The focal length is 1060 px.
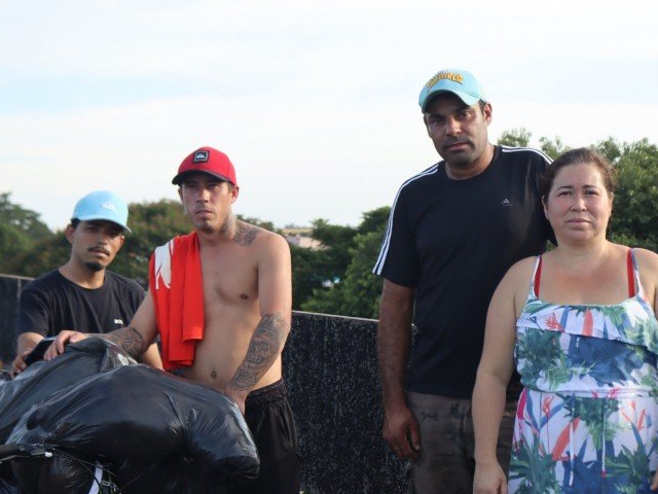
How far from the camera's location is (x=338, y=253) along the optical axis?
1432 cm

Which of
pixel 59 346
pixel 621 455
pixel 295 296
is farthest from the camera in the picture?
pixel 295 296

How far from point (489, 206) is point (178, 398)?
1.31 metres

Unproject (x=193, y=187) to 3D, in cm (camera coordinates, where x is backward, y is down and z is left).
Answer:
(-416, -23, 53)

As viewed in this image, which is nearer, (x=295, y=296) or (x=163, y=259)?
(x=163, y=259)

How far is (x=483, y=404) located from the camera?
339 cm

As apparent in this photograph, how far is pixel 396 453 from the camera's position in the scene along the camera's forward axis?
4080 mm

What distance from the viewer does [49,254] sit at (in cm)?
2415

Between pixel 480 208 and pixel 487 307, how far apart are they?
0.35 meters

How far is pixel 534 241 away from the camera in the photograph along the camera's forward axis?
3.79 metres

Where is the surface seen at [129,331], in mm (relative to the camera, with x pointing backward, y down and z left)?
(-4273, 340, 802)

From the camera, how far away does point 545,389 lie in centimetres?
318

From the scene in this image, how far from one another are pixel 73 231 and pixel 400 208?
7.36 feet

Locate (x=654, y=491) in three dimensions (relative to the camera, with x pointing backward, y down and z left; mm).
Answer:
(-3065, 705, -939)

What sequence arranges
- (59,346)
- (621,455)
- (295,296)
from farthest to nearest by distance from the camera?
(295,296) > (59,346) > (621,455)

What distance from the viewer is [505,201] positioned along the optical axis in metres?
3.78

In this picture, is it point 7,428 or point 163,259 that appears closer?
point 7,428

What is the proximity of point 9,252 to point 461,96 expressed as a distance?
31.1 meters

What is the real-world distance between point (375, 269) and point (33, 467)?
5.04ft

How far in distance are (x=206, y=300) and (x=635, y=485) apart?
1.88 meters

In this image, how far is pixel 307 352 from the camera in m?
5.81

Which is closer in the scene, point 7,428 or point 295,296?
point 7,428

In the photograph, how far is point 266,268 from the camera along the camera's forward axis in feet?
13.6
